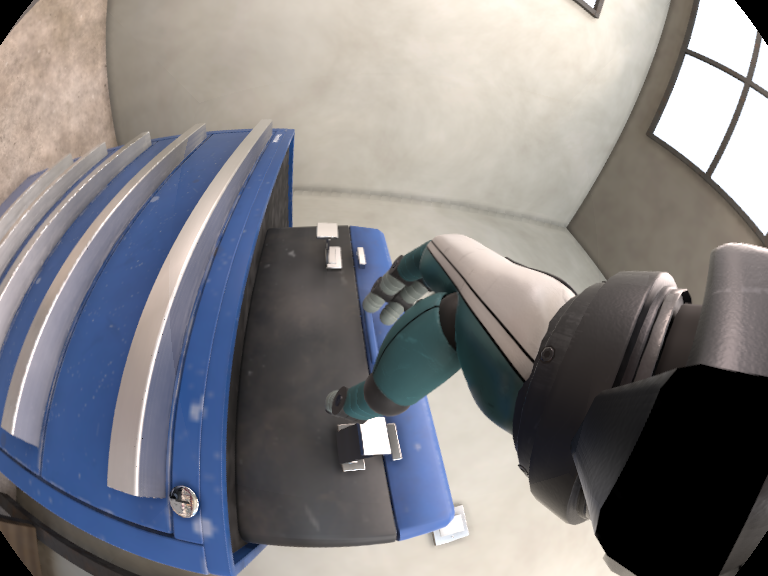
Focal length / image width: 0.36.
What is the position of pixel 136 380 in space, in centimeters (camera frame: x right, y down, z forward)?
(-14.9, 5.6, 11.0)

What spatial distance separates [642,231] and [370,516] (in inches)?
69.94

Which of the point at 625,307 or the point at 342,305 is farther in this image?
the point at 342,305

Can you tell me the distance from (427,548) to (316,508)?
49.2cm

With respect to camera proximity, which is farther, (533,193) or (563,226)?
(563,226)

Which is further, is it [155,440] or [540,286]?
[155,440]

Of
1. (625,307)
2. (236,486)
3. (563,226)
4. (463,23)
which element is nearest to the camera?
(625,307)

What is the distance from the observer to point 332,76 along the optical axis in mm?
810

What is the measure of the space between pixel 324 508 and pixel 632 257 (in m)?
1.793

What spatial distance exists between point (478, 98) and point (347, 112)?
0.568 meters

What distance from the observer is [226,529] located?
96 mm

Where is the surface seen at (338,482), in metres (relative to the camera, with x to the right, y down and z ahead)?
(-0.035, 0.151, 0.173)

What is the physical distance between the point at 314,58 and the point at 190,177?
0.806 meters

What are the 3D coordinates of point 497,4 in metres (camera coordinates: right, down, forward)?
(0.449, -1.121, 0.590)

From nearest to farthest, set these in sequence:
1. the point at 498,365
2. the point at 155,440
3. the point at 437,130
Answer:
the point at 498,365 < the point at 155,440 < the point at 437,130

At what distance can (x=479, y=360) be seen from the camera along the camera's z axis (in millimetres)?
67

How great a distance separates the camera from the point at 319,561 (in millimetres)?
346

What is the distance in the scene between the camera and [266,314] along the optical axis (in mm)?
270

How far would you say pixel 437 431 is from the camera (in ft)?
1.974

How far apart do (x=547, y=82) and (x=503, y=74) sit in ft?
0.830

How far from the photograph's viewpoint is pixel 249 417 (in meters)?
0.195

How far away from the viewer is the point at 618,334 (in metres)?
0.034

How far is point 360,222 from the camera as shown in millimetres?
1094
